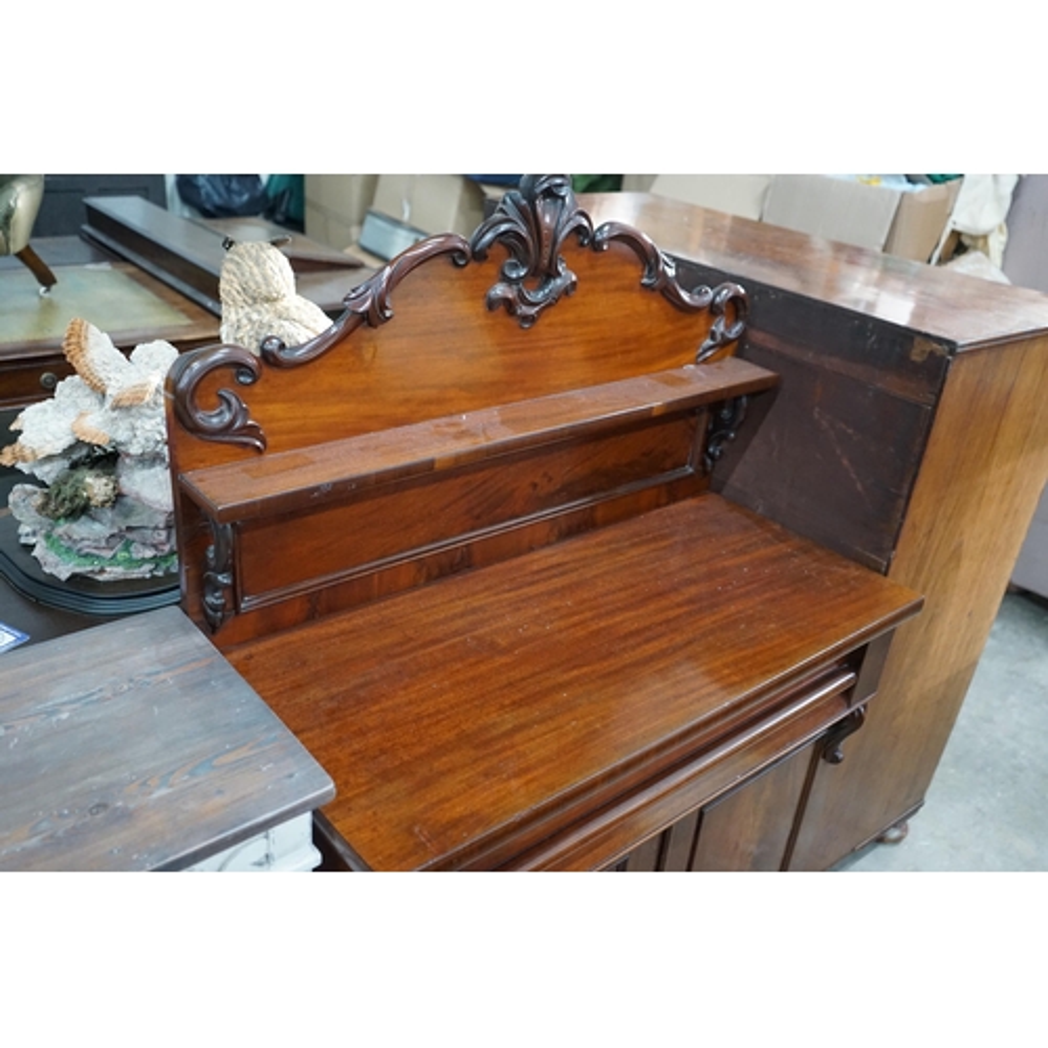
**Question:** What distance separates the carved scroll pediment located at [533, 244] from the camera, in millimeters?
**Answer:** 2241

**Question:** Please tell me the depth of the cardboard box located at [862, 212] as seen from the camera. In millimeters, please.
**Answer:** 3994

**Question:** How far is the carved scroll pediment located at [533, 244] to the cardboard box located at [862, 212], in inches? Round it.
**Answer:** 78

